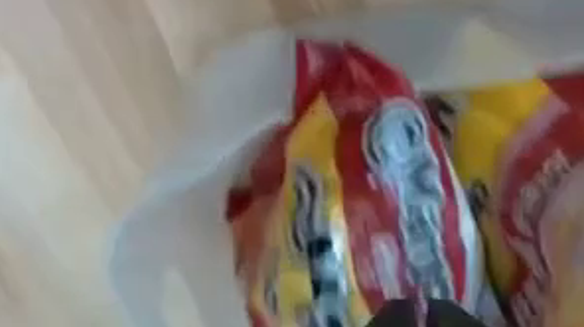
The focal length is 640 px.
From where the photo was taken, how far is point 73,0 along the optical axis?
19.3cm

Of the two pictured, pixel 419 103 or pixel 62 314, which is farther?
pixel 62 314

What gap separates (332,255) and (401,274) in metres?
0.02

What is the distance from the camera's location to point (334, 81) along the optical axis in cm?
14.7

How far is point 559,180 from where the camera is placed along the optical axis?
0.15 m

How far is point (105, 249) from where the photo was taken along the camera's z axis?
23.8cm

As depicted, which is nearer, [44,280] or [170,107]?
[170,107]

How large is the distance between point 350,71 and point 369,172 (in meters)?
0.02

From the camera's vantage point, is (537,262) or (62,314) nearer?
(537,262)

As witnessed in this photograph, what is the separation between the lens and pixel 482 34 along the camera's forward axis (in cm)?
17.2

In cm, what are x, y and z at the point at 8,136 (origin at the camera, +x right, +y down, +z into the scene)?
(-8.8, -0.8, 21.6)

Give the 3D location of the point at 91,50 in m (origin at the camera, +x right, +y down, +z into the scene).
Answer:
(-0.057, -0.032, 0.200)

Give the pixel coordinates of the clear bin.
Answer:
[170, 300]

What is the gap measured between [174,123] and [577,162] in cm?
12.2

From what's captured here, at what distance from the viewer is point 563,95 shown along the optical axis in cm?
16.0

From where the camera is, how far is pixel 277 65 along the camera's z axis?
7.05 inches

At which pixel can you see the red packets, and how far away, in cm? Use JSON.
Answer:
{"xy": [395, 249], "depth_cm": 13.7}

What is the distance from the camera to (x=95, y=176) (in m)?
0.22
